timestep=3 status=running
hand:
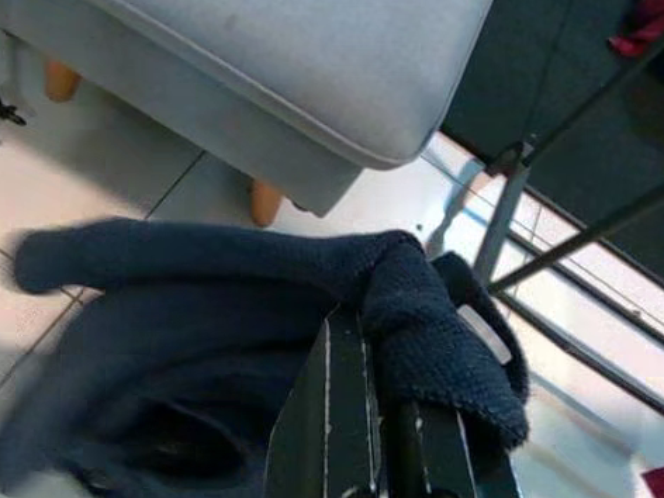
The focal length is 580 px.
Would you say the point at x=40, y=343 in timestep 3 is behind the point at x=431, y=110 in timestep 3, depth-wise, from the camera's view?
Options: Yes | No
Yes
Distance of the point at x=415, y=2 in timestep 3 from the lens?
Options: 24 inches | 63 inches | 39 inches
24 inches
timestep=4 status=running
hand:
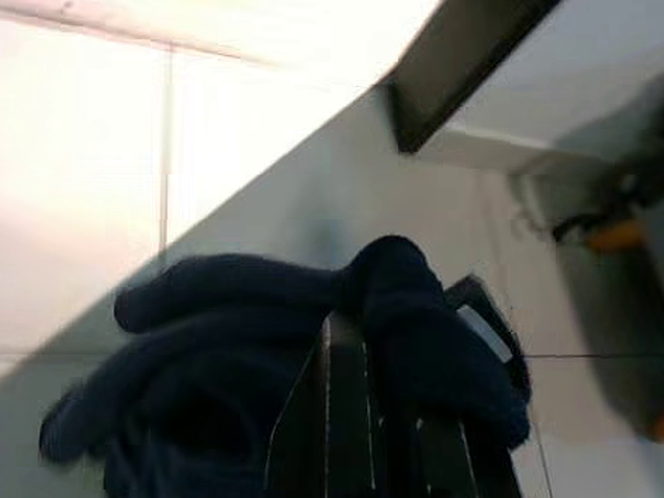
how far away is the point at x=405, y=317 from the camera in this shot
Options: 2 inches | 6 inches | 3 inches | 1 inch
3 inches
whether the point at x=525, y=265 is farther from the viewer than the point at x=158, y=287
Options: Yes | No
Yes
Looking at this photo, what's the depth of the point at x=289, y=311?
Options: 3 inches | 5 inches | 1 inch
5 inches
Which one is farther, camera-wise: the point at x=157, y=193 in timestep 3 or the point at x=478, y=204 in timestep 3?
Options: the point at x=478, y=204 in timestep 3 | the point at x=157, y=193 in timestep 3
the point at x=478, y=204 in timestep 3
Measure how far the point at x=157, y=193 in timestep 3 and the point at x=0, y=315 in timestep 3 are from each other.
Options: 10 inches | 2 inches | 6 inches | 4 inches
10 inches
